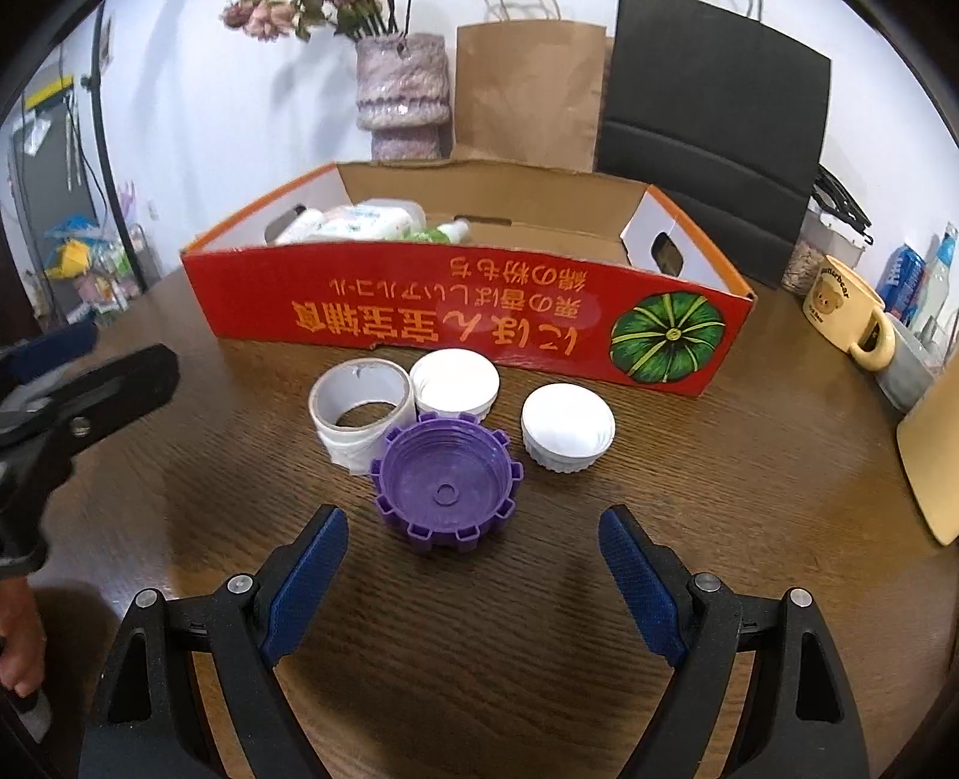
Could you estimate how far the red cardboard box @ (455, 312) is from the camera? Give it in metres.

0.17 metres.

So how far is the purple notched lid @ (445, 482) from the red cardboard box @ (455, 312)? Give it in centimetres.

8 centimetres.

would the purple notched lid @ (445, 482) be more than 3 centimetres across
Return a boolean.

True

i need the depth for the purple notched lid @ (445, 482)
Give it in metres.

0.13 metres.

